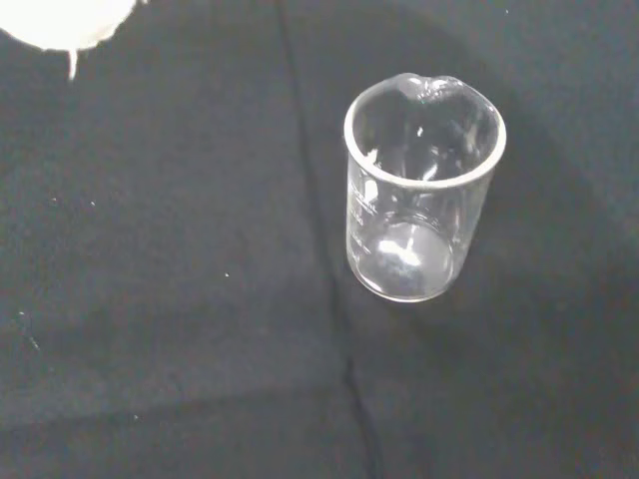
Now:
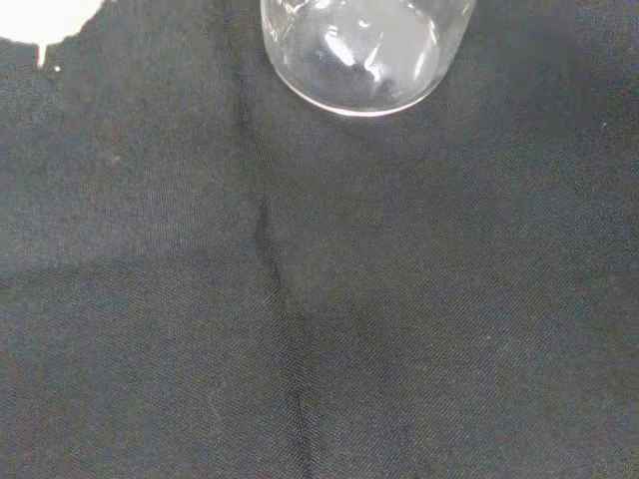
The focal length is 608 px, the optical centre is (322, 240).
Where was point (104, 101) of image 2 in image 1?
[256, 296]
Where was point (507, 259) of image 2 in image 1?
[502, 394]
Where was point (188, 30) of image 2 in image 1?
[302, 251]
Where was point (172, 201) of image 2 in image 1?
[296, 356]
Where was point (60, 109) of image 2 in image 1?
[231, 301]
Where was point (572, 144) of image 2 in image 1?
[542, 319]
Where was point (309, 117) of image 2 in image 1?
[375, 303]
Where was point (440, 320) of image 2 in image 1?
[460, 432]
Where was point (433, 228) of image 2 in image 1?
[454, 373]
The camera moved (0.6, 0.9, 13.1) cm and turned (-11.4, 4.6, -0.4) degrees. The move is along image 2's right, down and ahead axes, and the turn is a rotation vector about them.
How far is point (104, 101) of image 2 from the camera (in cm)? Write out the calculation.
Same point in image 1: (256, 296)
Lens distortion: small
Corrected for the turn = (256, 296) rotated by (11.4, -4.6, 0.4) degrees = (206, 174)
Parallax in x = 206 - 104 = 102 px
Pixels from centre = 206 - 322 = -116 px
Depth = (focal length · move right - pixels from centre · move ahead) / parallax = (608 · 0.6 - (-116) · 13.1) / 102 = (364.8 - (-1519.6)) / 102 = 1884.4 / 102 = 18.5 cm
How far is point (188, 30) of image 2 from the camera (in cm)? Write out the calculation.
Same point in image 1: (302, 251)
Lens distortion: small
Corrected for the turn = (302, 251) rotated by (11.4, -4.6, 0.4) degrees = (252, 128)
Parallax in y = 128 - 30 = 98 px
Pixels from centre = 128 - 240 = -112 px
Depth = (focal length · move down - pixels from centre · move ahead) / parallax = (608 · 0.9 - (-112) · 13.1) / 98 = (547.2 - (-1467.2)) / 98 = 2014.4 / 98 = 20.6 cm
